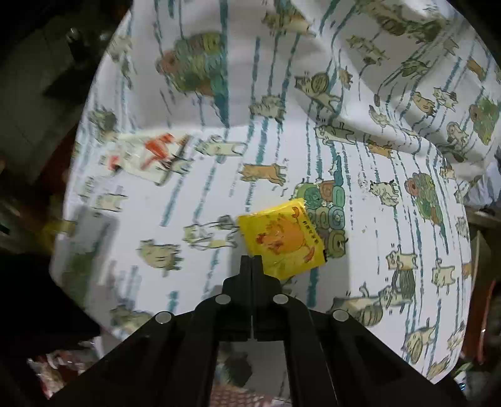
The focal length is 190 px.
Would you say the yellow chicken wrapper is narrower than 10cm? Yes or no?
yes
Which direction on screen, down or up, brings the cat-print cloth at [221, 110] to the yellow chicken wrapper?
down
